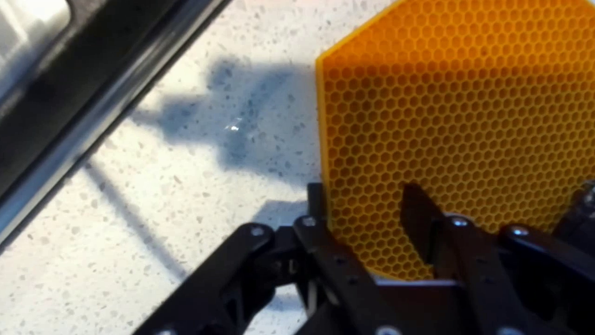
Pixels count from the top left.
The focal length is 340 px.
In this picture, how far from the camera is the point at column 262, row 237?
A. 178 mm
B. 279 mm
C. 114 mm
D. 73 mm
Answer:
C
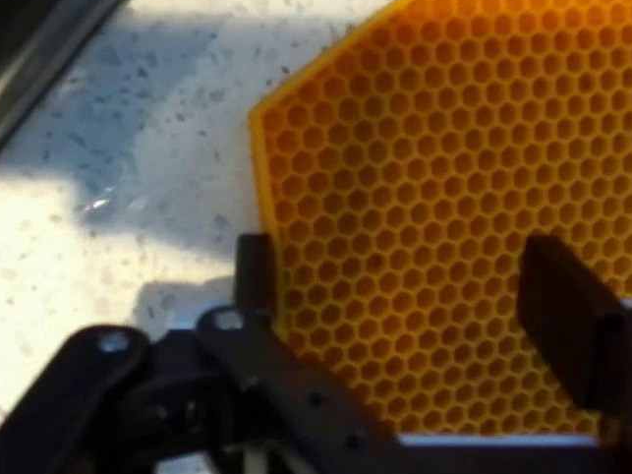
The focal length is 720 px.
In this picture, how far from the camera is the point at column 346, row 32?
A. 56 mm
B. 80 mm
C. 163 mm
D. 114 mm
Answer:
C
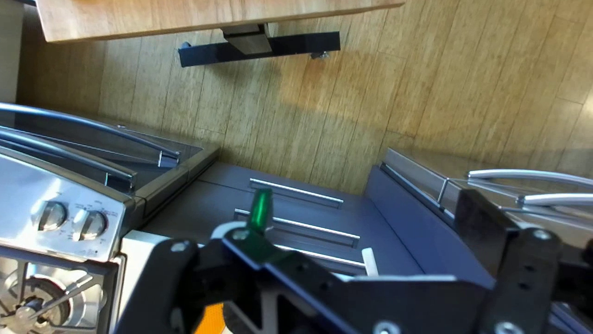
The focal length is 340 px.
In this picture, how far from the camera is the point at column 218, row 87?
A. 898 mm
B. 1456 mm
C. 2358 mm
Answer:
B
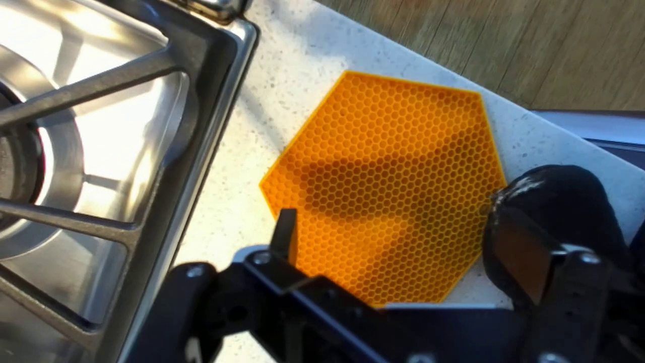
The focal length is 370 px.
In this picture, how far from the camera is the point at column 24, row 226?
A. 551 mm
B. 261 mm
Answer:
B
